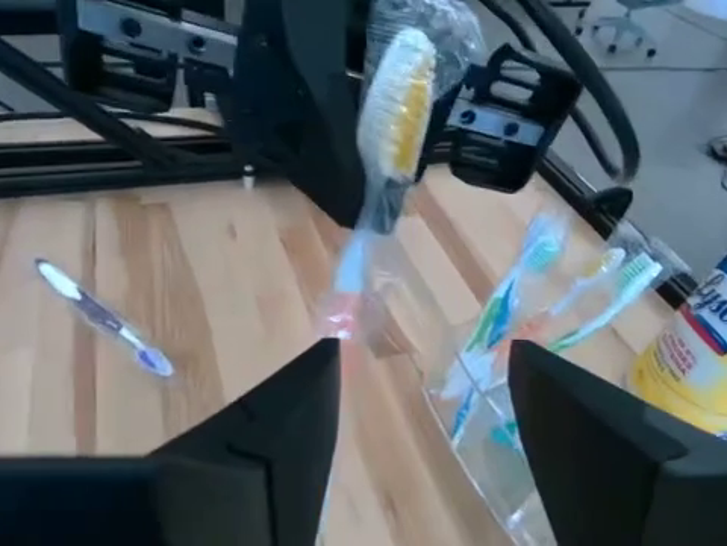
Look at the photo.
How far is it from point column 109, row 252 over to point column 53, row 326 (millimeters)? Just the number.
95
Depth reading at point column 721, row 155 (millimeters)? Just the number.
3004
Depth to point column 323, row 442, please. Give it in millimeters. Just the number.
87
